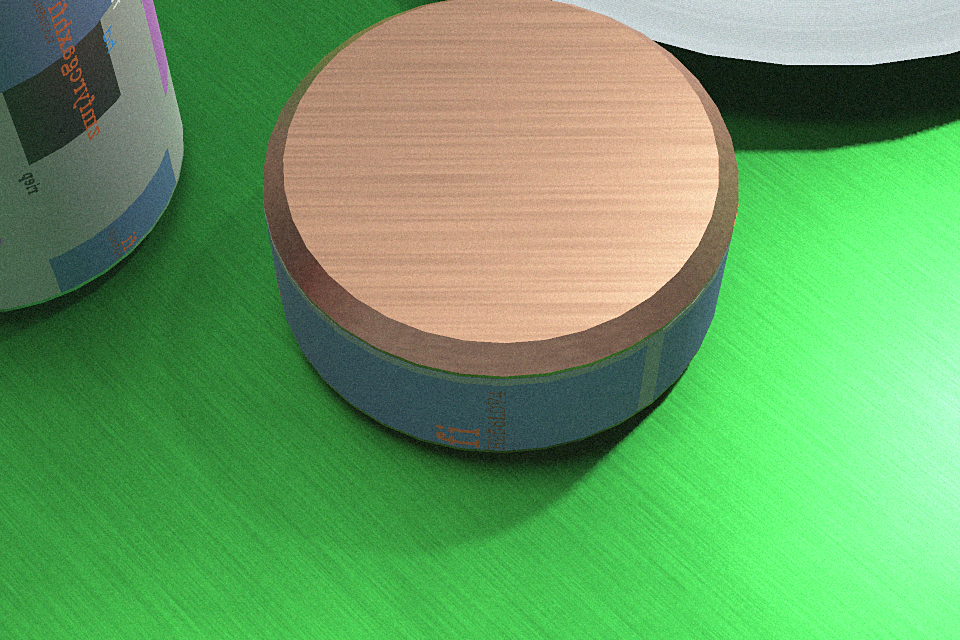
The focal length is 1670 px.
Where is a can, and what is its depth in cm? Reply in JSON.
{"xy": [500, 221], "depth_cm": 28.7}
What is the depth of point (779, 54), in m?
0.329
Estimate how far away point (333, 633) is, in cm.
28.4
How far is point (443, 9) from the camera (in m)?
0.313
